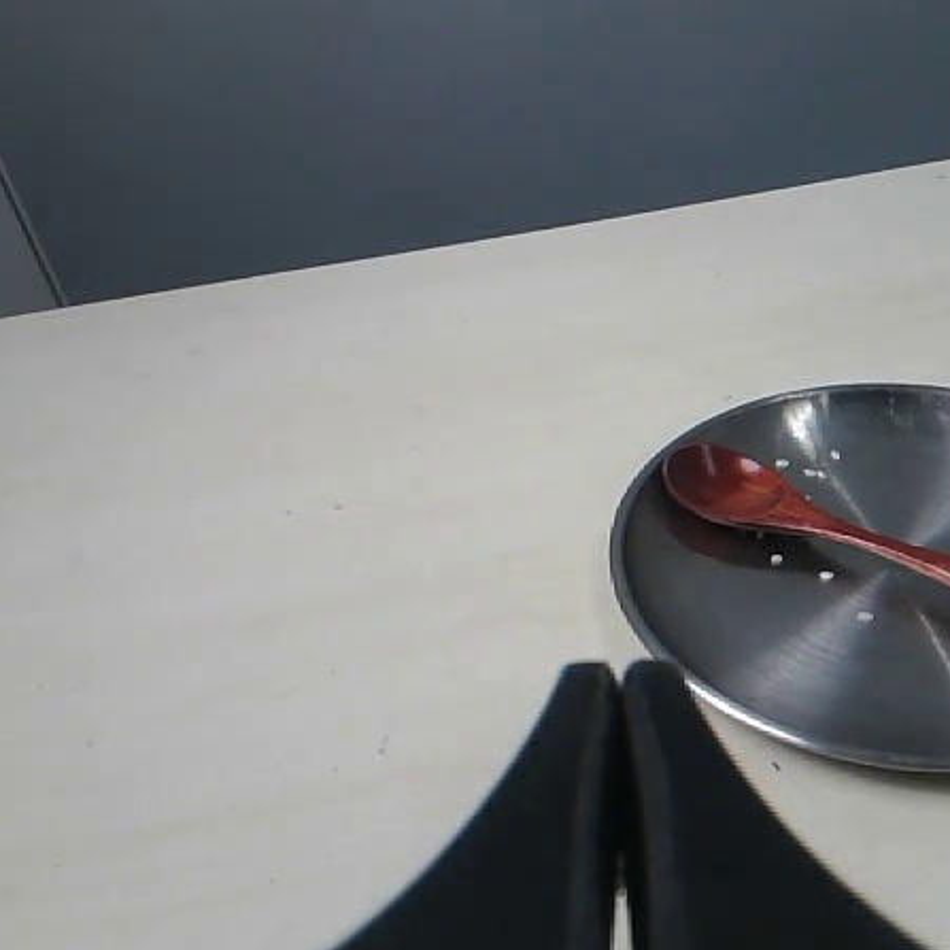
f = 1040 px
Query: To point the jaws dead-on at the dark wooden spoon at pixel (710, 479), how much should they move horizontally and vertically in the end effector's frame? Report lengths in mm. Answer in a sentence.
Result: Aligning the claw with the dark wooden spoon at pixel (710, 479) in the gripper frame takes 39mm to the right and 78mm down.
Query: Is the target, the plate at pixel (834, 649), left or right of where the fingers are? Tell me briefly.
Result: Right!
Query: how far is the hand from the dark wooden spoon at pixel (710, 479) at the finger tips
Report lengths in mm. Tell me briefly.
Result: About 294mm from the dark wooden spoon at pixel (710, 479).
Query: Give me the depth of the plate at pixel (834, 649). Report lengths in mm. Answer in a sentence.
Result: Its depth is about 344mm.
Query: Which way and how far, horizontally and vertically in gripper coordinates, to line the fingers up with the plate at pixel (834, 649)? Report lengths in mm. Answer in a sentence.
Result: To center the plate at pixel (834, 649) on the tool axis, the gripper moves 73mm to the right and 106mm down.
